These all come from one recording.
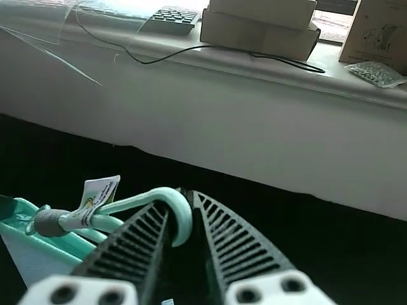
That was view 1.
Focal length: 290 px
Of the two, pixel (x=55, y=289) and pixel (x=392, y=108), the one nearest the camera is pixel (x=55, y=289).
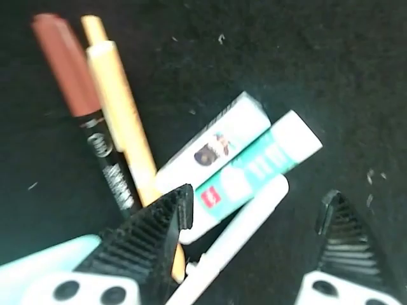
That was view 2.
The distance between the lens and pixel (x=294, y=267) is 6.8in.
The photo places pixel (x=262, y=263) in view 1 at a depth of 3.4in.
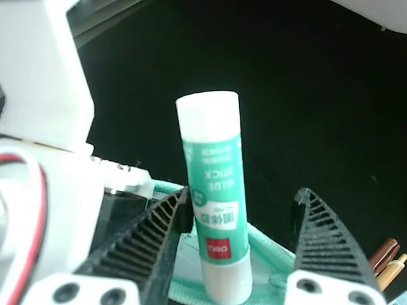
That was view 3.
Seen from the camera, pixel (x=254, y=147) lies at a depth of 15.2in.
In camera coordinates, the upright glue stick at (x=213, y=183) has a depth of 4.7in.
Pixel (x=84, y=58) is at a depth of 21.2in.
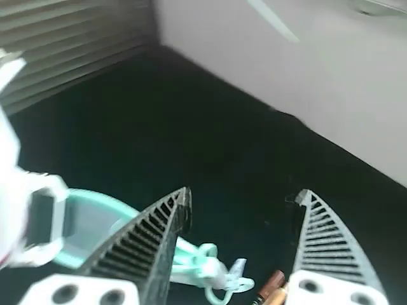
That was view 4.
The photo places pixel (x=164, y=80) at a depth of 27.3in.
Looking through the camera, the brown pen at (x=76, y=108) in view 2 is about 5.5in away.
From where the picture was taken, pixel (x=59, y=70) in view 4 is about 28.1in away.
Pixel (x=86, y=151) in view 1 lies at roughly 28.2in from the camera.
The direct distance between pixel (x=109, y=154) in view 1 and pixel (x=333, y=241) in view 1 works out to 21.3in.
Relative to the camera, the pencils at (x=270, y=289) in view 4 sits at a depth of 14.8in.
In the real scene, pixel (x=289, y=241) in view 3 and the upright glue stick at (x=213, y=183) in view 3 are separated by 9.4in, point to point.
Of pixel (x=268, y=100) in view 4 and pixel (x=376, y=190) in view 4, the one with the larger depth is pixel (x=268, y=100) in view 4.
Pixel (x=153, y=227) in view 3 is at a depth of 4.2in.
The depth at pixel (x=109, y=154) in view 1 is 28.2in.
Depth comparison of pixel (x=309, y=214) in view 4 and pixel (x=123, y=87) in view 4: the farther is pixel (x=123, y=87) in view 4.
